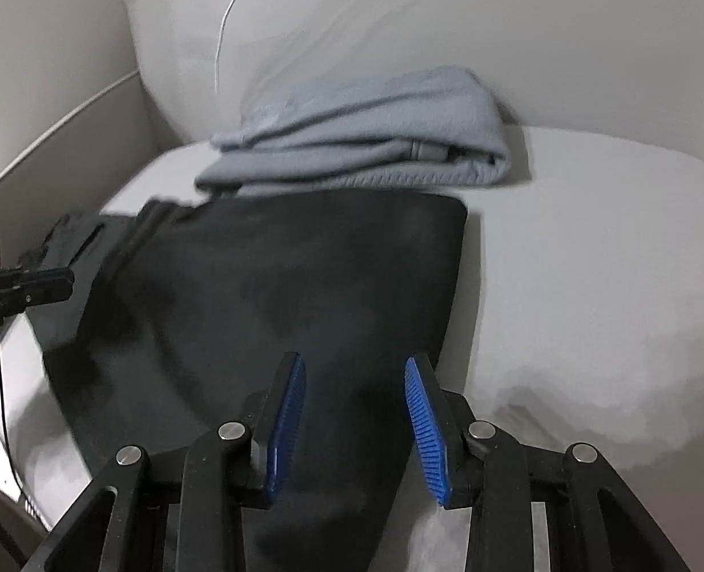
The spot at pixel (394, 272): more than 400 millimeters from the lens or not?
(A) Yes (B) No

B

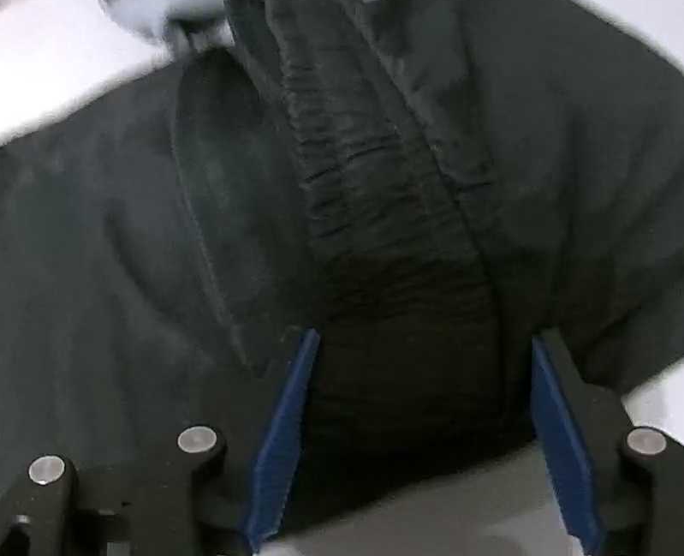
The spot at pixel (390, 365): more than 300 millimeters from the lens or not?
(A) Yes (B) No

B

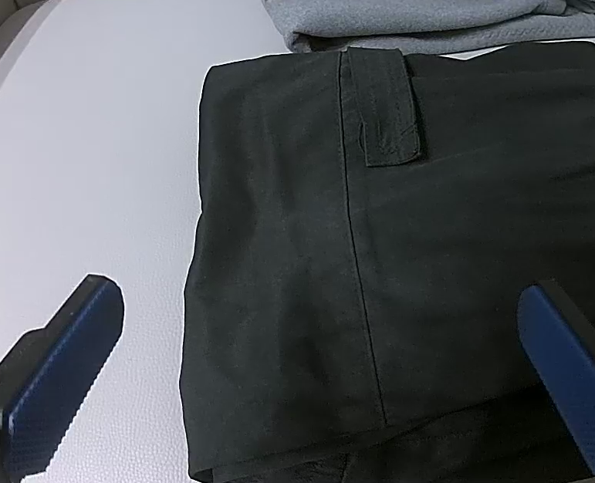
The spot at pixel (327, 248): more than 90 millimeters from the lens or not?
(A) Yes (B) No

A

